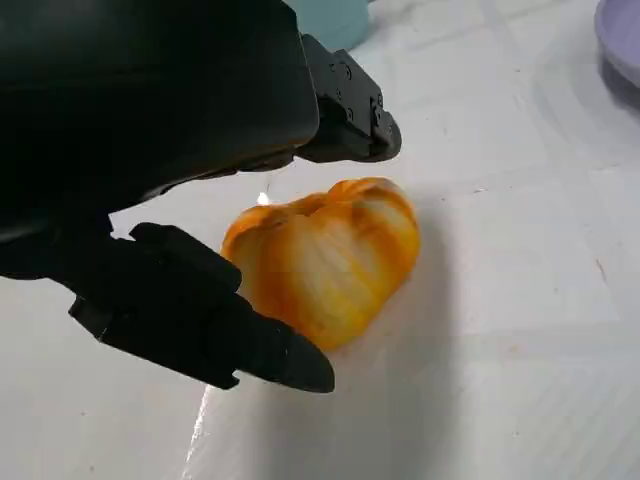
Please give distance of the bread at (325,255) from pixel (3,400). Give it in m. Tell me briefly.
Answer:
Pixel (3,400) lies at a distance from the bread at (325,255) of about 0.241m.
Pixel (437,222) closer than 0.44m to the lens? True or false?
Answer:
True.
Measure the straight-line distance from pixel (427,80) to pixel (68,423). Give it in m. Tell me briefly.
Answer:
The distance separating pixel (427,80) and pixel (68,423) is roughly 0.325m.
How far does the camera sit from the bread at (325,255) (m)? Tell me briefly.
Answer:
The z-distance from the camera to the bread at (325,255) is 0.157m.
Could you figure out which of pixel (609,442) and pixel (32,420) is farther away? Tell me briefly.
Answer:
When pixel (609,442) and pixel (32,420) are compared by camera distance, the farther is pixel (32,420).
Length of the straight line joining pixel (609,442) and pixel (437,222) (m)? Tell me briefly.
Answer:
Measured point to point, pixel (609,442) and pixel (437,222) are 0.117m apart.
